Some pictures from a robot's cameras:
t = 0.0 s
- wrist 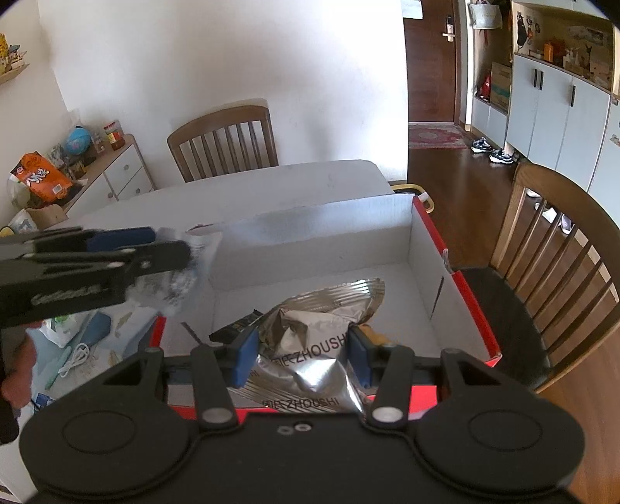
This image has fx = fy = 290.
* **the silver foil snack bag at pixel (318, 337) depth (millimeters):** 134
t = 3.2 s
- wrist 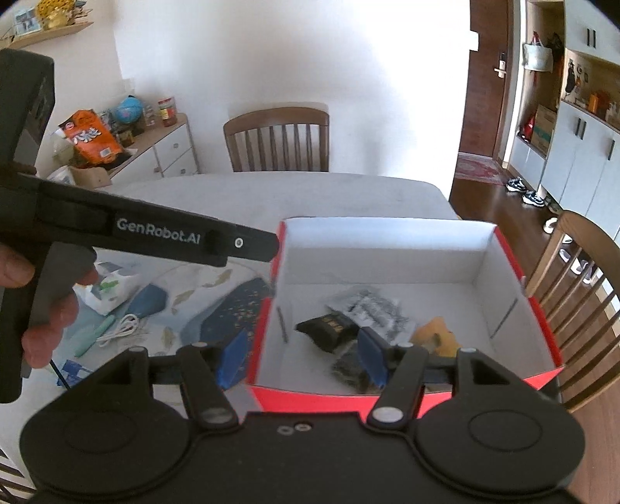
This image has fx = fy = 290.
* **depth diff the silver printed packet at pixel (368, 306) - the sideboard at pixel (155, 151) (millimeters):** -668
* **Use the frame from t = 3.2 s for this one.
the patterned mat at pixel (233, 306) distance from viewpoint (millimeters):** 390
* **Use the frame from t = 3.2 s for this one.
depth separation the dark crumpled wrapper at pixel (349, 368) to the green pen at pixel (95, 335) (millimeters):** 63
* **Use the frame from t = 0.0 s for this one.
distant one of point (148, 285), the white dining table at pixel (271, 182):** white dining table at pixel (271, 182)
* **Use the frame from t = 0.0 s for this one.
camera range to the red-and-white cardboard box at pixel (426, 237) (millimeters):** 280
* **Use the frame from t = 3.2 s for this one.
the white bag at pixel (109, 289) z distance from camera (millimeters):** 373
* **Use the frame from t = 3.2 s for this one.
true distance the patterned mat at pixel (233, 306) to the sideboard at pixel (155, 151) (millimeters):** 965
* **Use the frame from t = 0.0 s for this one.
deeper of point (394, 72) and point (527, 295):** point (394, 72)
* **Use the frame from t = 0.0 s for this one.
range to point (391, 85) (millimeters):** 1024
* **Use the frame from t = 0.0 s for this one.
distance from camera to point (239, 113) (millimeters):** 1062
